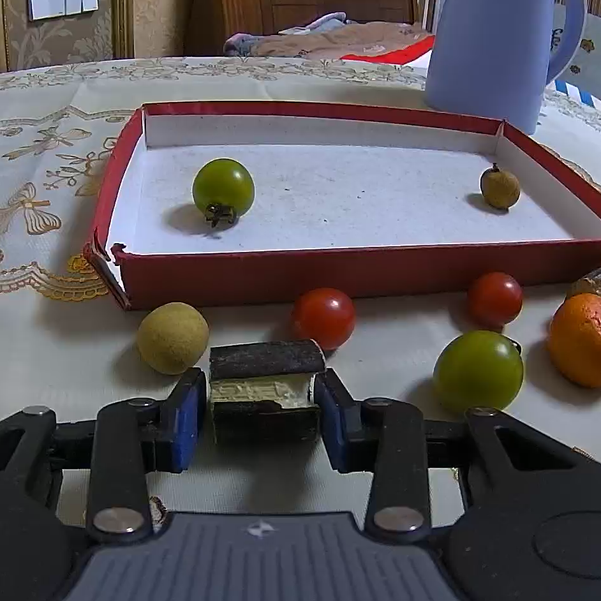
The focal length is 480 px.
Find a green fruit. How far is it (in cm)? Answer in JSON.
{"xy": [173, 331], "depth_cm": 17.1}
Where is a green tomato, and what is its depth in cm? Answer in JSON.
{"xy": [478, 371], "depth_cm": 15.4}
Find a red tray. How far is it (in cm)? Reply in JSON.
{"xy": [368, 201], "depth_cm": 30.1}
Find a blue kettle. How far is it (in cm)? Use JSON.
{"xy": [492, 60], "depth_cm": 45.2}
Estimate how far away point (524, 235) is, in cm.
28.4
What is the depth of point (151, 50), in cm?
115.7
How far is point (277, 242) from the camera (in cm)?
25.8
